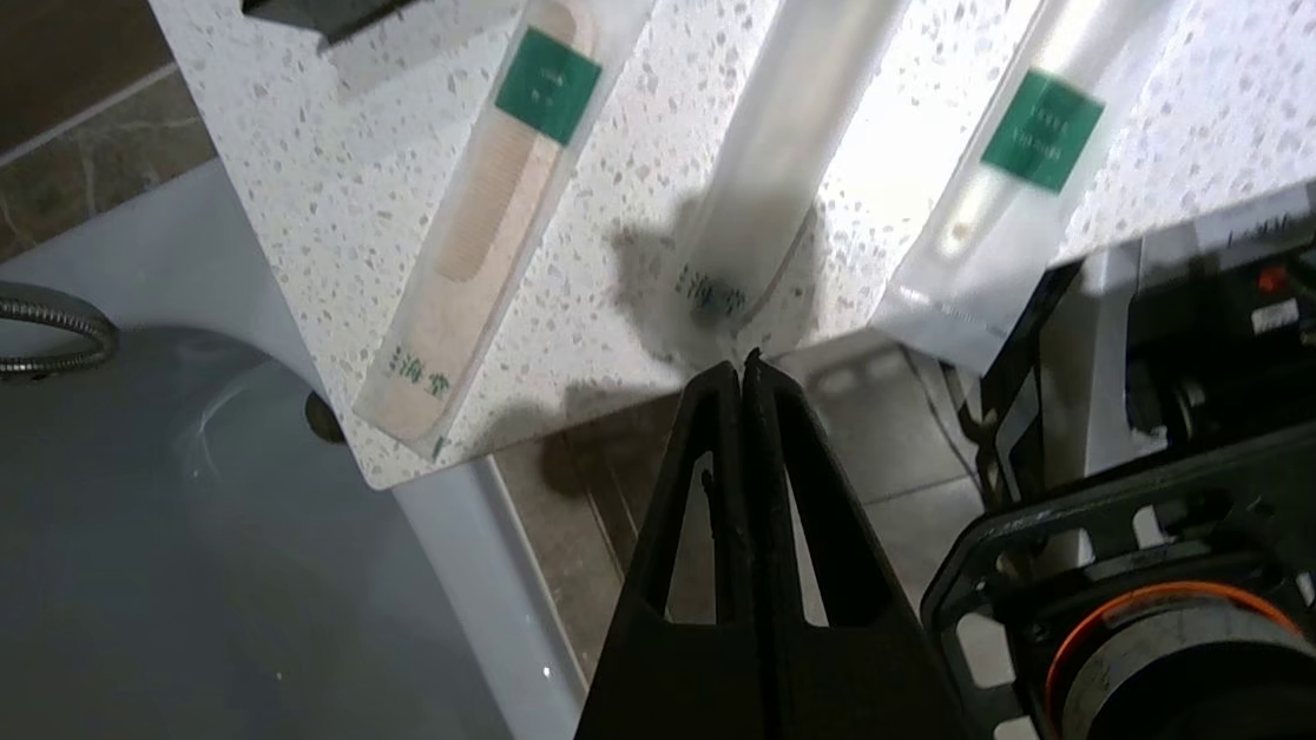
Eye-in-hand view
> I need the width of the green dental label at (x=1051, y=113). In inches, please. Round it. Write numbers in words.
one inch
